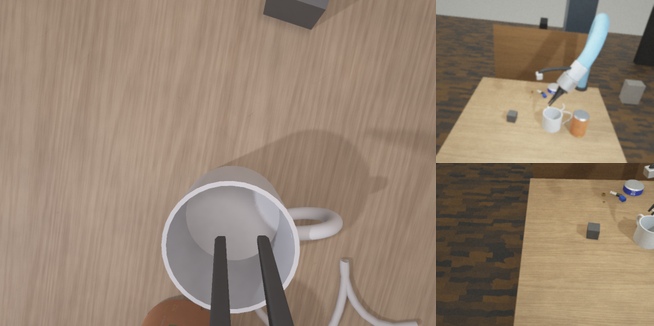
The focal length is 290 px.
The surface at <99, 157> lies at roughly 0.269 m from the camera.
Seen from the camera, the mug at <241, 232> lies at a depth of 0.263 m.
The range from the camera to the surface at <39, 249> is 0.283 m.
